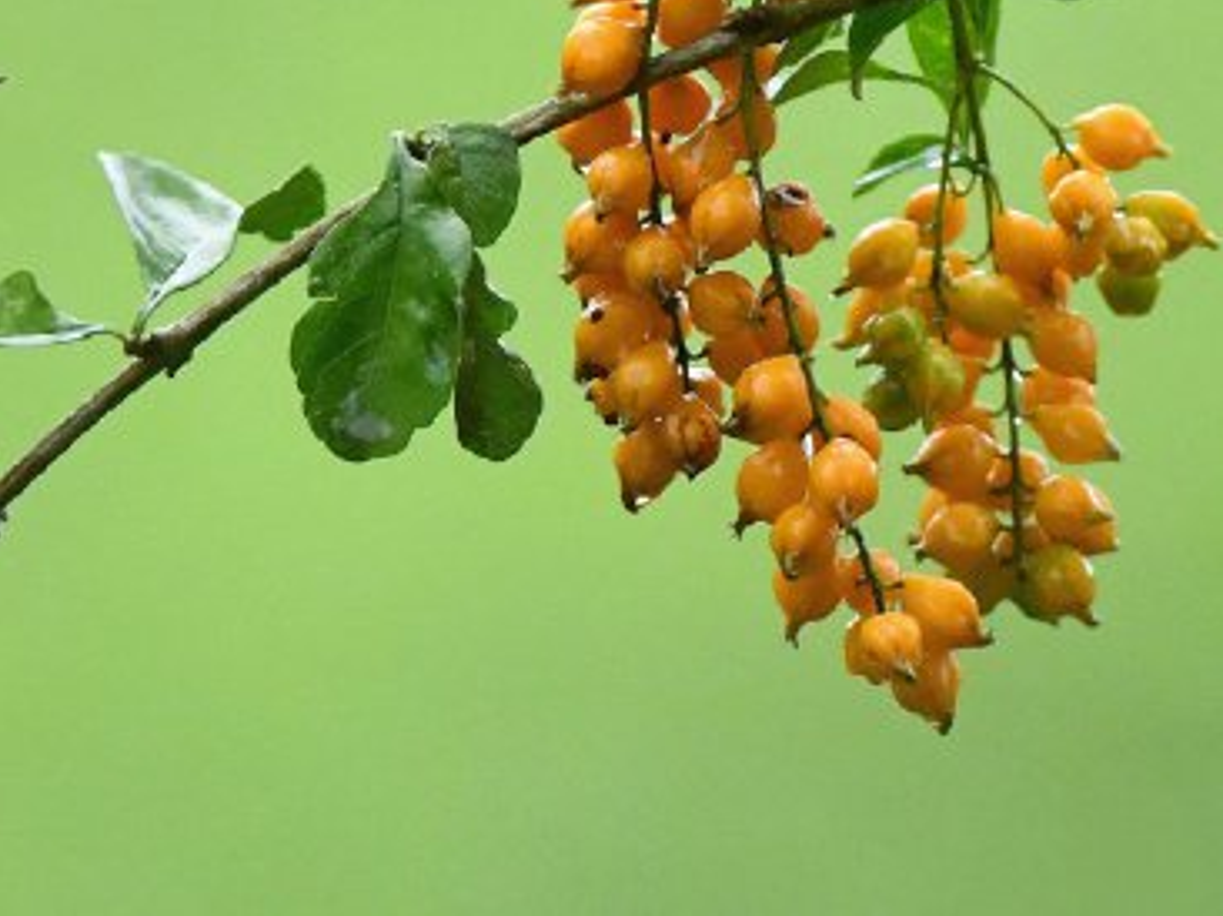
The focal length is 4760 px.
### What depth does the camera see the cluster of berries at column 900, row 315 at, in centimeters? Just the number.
55

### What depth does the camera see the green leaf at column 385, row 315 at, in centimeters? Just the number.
55

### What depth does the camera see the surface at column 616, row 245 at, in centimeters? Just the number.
56

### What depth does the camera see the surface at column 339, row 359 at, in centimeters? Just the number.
55

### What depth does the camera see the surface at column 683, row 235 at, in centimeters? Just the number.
55

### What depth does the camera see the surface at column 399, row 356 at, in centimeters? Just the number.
55

